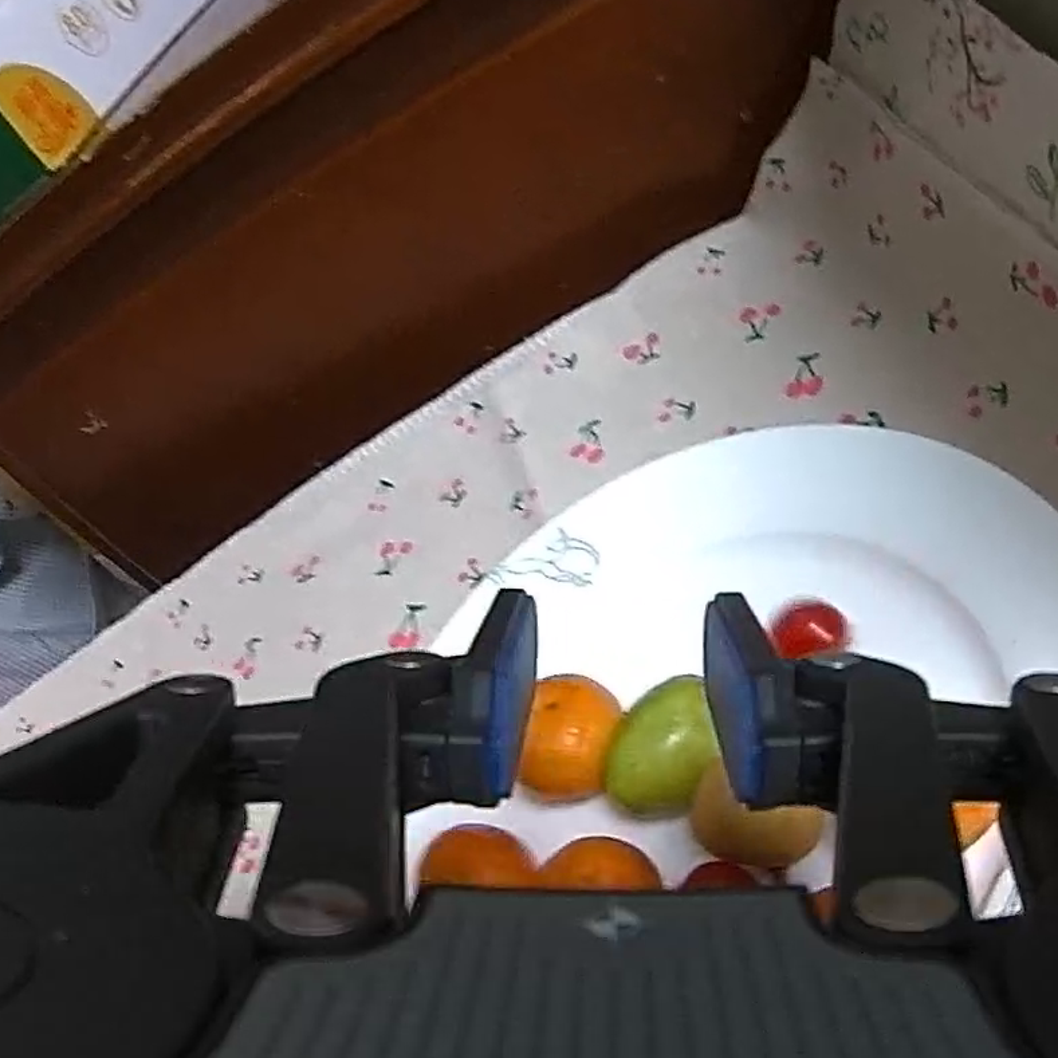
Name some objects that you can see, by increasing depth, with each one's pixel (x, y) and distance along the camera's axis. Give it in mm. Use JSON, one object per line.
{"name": "brown round fruit", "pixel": [779, 837], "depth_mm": 191}
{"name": "orange fruit", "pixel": [597, 862], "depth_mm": 198}
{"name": "green fruit", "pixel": [656, 760], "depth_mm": 214}
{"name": "orange fruit", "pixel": [465, 854], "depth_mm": 215}
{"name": "orange fruit", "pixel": [573, 722], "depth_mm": 232}

